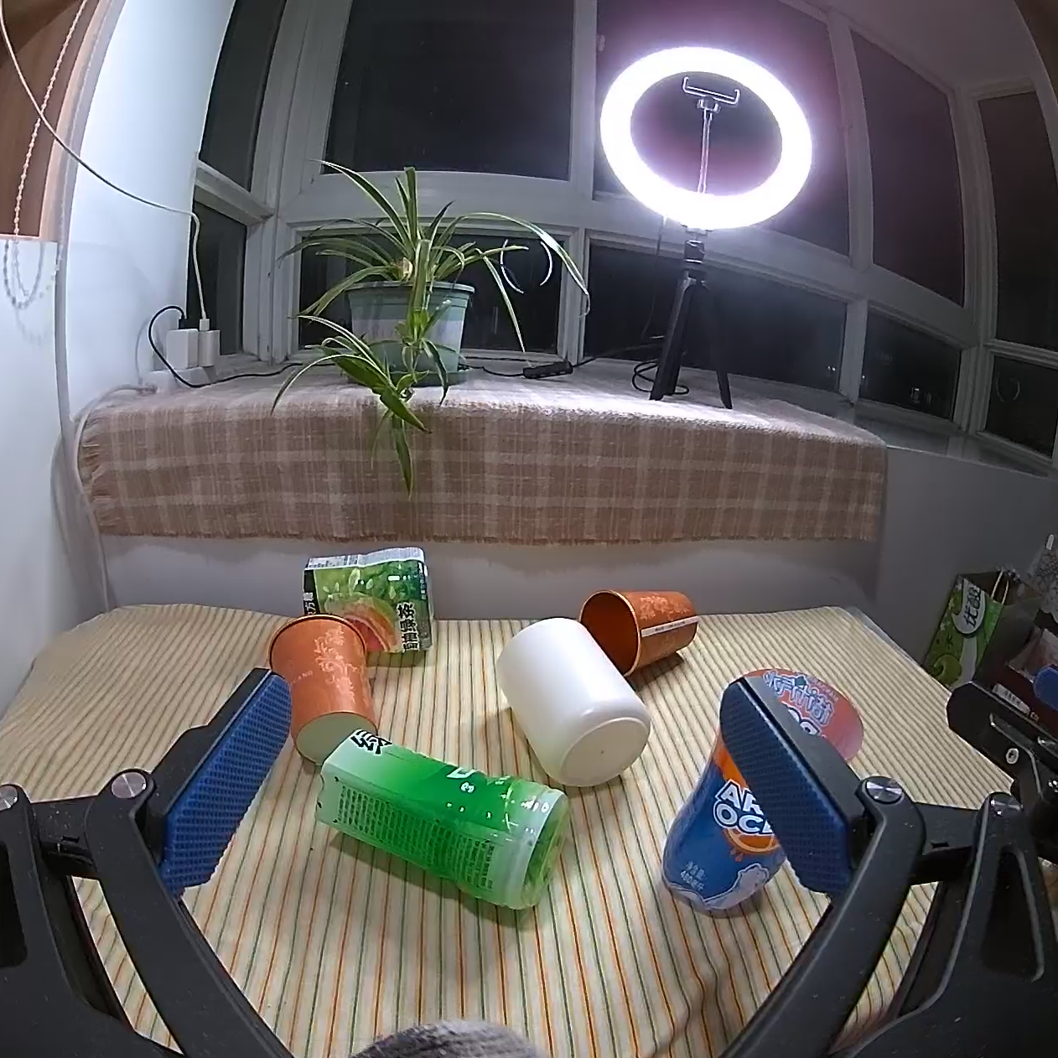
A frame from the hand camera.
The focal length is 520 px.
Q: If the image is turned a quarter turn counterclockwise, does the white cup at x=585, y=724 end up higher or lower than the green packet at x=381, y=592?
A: higher
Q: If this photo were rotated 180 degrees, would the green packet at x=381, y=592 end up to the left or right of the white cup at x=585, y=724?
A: right
